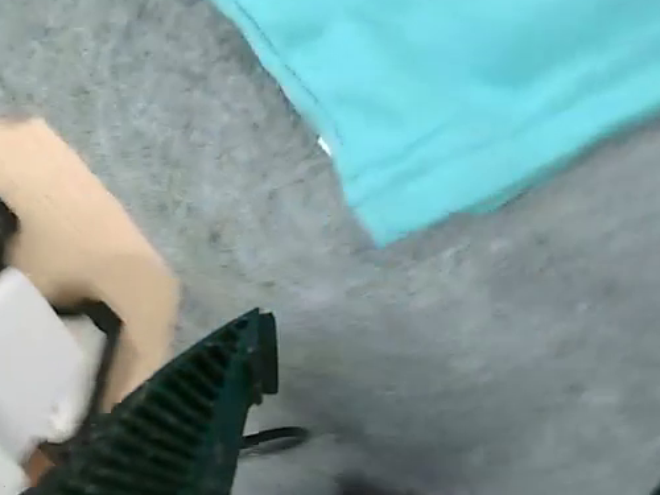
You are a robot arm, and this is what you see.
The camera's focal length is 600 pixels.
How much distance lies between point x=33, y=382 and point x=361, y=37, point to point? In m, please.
Around 0.150 metres.

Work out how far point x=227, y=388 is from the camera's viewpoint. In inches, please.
It's about 4.2 inches away.

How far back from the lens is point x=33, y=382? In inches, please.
Around 7.7 inches.

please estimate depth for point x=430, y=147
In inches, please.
Around 7.1 inches.

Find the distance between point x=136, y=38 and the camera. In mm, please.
I'd say 176 millimetres.

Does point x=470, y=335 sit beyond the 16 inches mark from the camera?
No

